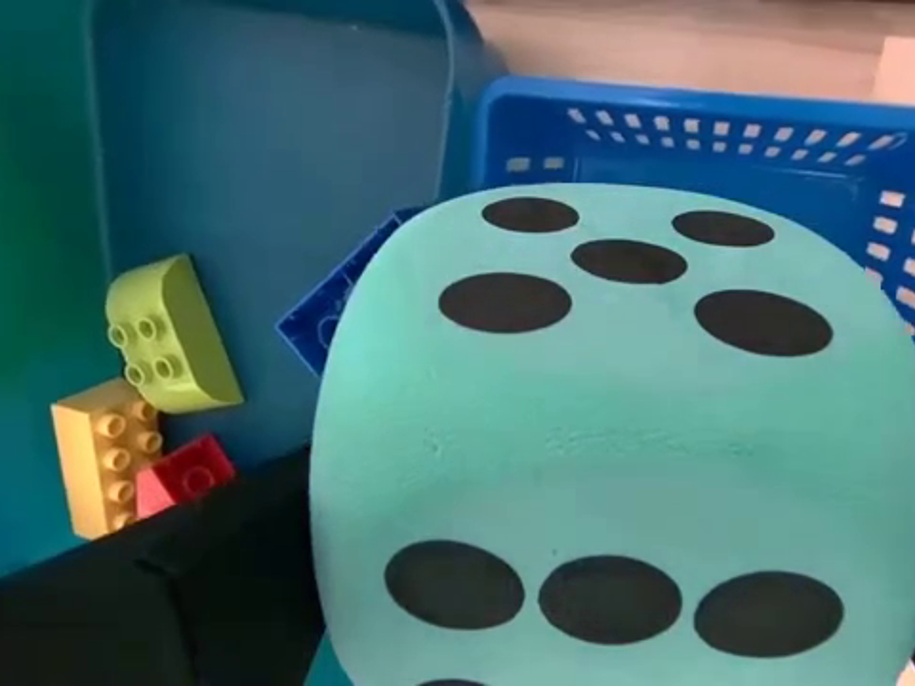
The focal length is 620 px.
<question>wrist view, how much up or down to line the jaws with the blue basket near <885, 174>? A rough figure will do.</question>
<answer>4 centimetres up</answer>
<question>how far r the fingers from the teal dice
A rough figure will do.</question>
<answer>4 centimetres</answer>
<question>Is the blue basket near <885, 174> on the gripper's right or left side?</question>
<answer>right</answer>
<question>find the forward offset of the blue basket near <885, 174> from the fingertips along the gripper's axis
A rough figure will do.</question>
<answer>7 centimetres</answer>
